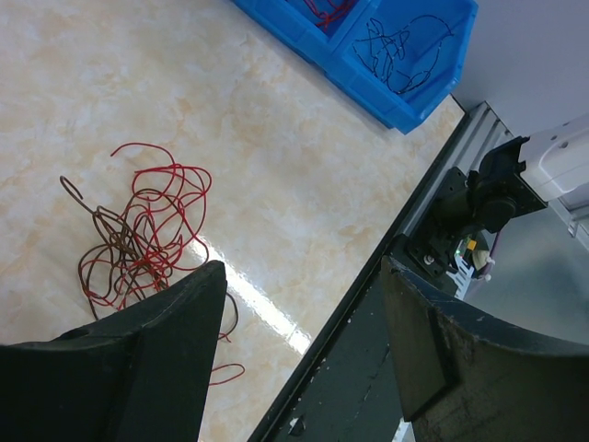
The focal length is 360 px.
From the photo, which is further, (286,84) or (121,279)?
(286,84)

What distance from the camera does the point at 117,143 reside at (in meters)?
0.343

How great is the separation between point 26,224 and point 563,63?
77.0 cm

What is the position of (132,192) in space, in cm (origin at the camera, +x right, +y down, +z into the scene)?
(-15.6, -2.7, 33.6)

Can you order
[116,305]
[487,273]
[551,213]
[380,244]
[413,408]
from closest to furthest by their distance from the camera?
1. [413,408]
2. [116,305]
3. [380,244]
4. [487,273]
5. [551,213]

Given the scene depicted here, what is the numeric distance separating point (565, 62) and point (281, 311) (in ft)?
2.022

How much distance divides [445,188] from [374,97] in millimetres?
177

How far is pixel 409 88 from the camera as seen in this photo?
0.568m

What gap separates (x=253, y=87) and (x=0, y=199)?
11.12 inches

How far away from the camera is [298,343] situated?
0.371 metres

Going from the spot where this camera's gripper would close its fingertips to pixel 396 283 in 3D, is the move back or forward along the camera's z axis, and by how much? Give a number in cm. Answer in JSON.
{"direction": "back", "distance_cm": 2.5}

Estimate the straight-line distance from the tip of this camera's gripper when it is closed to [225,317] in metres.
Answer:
0.219

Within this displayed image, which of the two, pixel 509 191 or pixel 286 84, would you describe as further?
pixel 286 84

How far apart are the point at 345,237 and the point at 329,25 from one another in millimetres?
324

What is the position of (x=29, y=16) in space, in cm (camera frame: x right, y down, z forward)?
(-25.7, -19.6, 34.0)

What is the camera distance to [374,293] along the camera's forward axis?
432mm

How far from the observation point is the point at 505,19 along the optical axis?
1.937 feet

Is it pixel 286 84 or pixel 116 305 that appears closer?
pixel 116 305

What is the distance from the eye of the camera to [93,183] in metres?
0.322

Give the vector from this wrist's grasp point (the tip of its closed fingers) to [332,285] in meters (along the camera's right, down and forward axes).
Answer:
(0.037, 0.054, 0.261)

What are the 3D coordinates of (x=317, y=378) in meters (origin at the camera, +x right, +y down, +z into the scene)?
(0.019, 0.160, 0.367)

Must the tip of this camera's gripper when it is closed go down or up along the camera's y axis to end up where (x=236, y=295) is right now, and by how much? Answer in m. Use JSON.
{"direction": "down", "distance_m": 0.053}

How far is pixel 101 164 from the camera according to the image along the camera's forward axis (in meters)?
0.331

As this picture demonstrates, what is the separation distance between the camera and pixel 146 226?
0.334 metres

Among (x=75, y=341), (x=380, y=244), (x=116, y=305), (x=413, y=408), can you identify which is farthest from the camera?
(x=380, y=244)

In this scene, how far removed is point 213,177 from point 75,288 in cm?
16.4

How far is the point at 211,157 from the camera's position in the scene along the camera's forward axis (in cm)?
38.6
